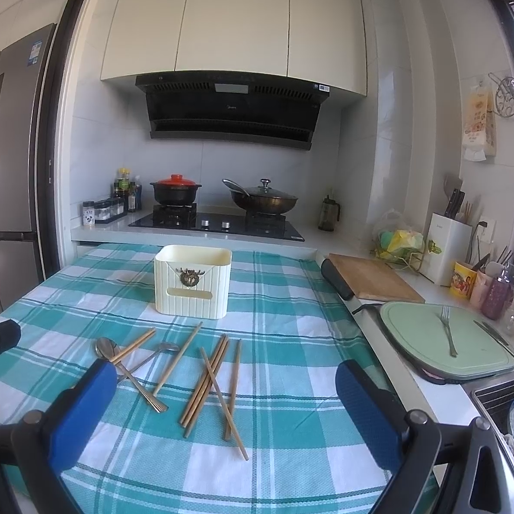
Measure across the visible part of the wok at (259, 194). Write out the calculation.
Real span ≈ 30.1 cm
Endpoints: (231, 192), (297, 199)
Apparent span = sqrt((297 - 231)^2 + (199 - 192)^2) = 66 px
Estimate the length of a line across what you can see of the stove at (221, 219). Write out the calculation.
Real span ≈ 70.7 cm
Endpoints: (150, 214), (293, 226)
Apparent span = sqrt((293 - 150)^2 + (226 - 214)^2) = 144 px
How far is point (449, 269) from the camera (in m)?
0.706
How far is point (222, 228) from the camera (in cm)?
111.4
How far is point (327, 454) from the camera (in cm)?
27.6
